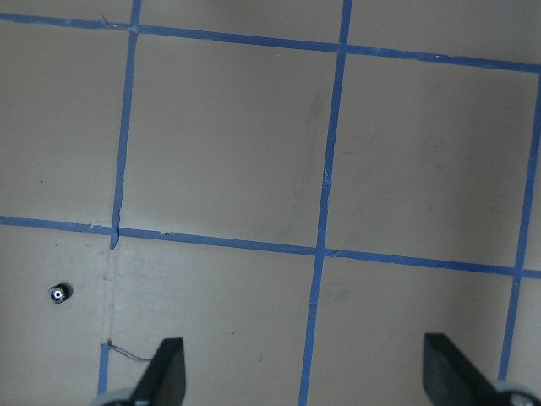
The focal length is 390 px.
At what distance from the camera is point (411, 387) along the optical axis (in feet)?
1.571

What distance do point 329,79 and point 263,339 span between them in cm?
31.9

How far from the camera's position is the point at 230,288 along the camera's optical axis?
474mm

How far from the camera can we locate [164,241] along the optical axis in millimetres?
471

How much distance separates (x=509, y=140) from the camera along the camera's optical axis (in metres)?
0.459

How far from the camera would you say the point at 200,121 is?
0.461 m

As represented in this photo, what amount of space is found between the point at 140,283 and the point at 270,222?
6.84 inches

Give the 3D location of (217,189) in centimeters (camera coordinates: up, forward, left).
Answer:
(1.7, 46.6, 6.5)

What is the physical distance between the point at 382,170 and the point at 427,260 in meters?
0.120

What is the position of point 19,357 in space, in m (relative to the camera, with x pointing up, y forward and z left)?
(-0.191, 0.483, 0.312)

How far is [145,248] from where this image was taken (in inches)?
18.58

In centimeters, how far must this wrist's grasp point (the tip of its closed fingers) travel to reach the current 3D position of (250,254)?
31.3

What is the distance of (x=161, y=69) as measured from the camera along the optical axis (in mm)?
458

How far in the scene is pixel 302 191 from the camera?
465mm

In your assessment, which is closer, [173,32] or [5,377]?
[173,32]

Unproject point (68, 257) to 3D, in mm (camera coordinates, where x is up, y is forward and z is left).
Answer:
(-66, 474, 246)

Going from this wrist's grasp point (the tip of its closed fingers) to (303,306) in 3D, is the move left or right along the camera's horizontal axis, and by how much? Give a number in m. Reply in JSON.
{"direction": "right", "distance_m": 0.025}

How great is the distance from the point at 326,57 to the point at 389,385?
40.0 centimetres

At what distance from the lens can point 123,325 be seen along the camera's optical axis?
47.8 cm

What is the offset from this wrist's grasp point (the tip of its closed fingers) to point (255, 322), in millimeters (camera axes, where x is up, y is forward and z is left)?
(-87, 316, 32)

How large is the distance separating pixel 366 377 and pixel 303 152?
0.283 meters

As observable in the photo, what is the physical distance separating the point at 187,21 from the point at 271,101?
13.3cm

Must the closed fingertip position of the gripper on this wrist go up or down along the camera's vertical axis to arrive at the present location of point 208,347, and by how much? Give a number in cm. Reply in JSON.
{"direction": "down", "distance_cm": 11.8}
